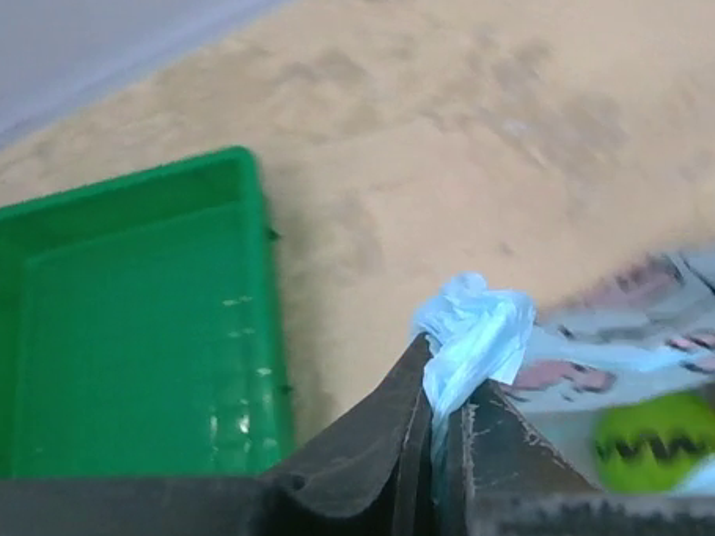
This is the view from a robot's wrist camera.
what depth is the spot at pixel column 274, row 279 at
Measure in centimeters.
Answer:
Close to 53 centimeters.
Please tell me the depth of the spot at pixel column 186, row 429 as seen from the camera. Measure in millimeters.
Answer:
It's 540 millimeters away.
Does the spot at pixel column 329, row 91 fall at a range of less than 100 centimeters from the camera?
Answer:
yep
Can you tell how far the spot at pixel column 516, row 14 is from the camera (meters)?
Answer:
It's roughly 0.58 meters from the lens.
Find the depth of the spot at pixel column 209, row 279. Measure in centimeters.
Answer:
About 58 centimeters from the camera.
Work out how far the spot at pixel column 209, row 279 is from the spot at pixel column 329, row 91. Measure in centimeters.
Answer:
They're about 19 centimeters apart.
